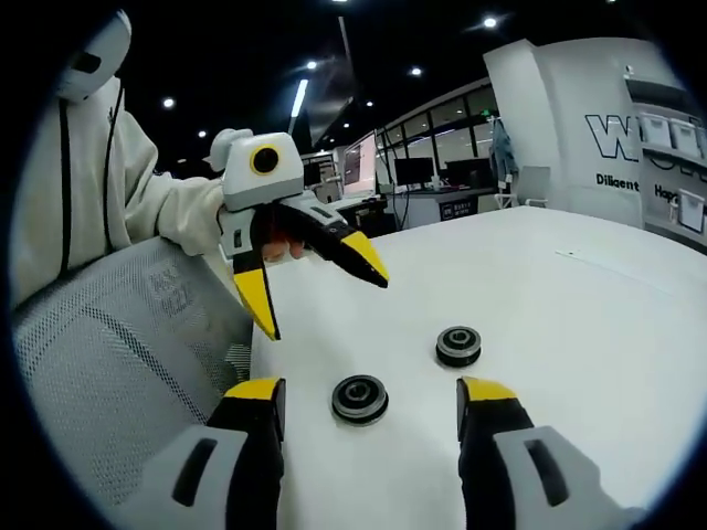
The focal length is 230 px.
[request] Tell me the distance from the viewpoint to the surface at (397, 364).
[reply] 208mm from the camera.
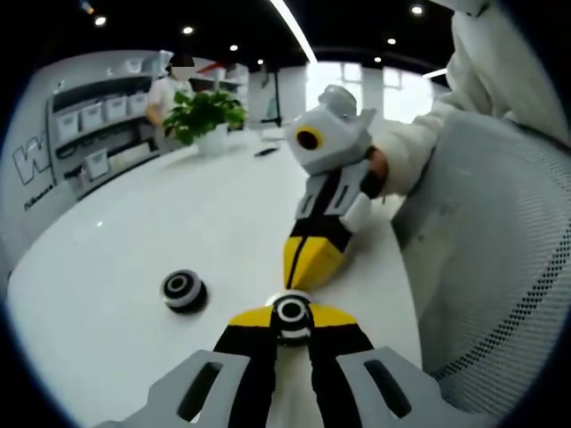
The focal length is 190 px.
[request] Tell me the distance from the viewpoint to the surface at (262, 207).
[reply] 293mm from the camera.
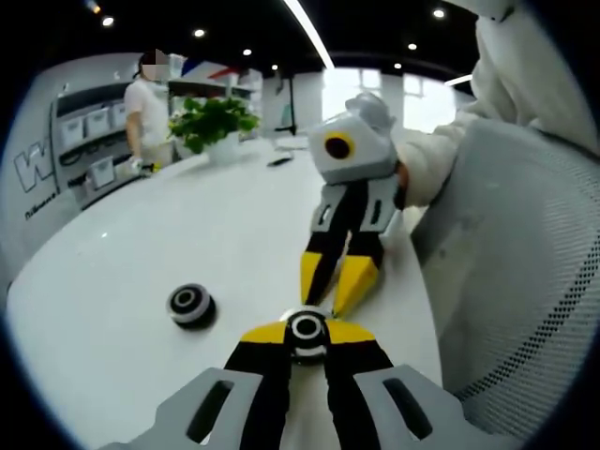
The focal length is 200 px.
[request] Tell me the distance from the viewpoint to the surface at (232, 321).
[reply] 144mm from the camera.
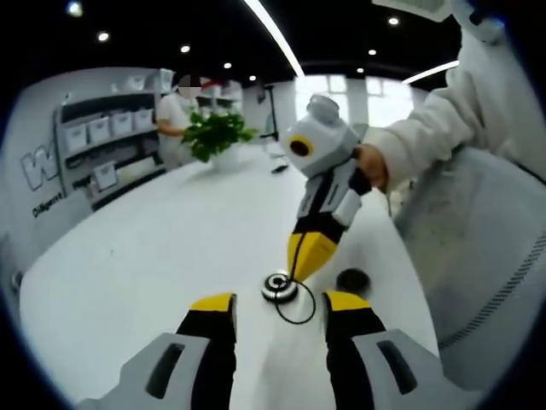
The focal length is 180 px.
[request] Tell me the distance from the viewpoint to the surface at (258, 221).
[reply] 365mm from the camera.
